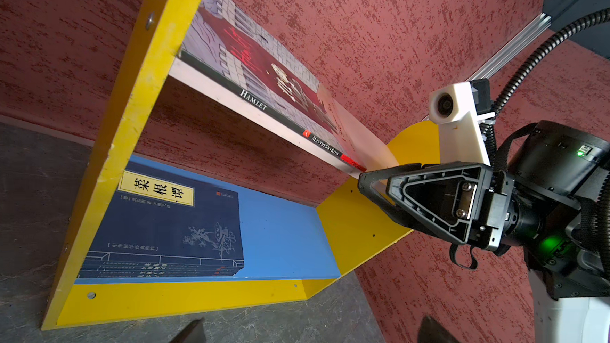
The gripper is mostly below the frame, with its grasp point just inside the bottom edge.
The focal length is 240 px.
In the gripper's frame, the book at column 232, row 63 sits relative to its pointing line, up or down, at 3.6 in up.
The TCP must translate sideways to align with the book at column 232, row 63, by 2.1 in to the left.
The lateral offset of the yellow label from the gripper fingertips is 8.9 in to the left.
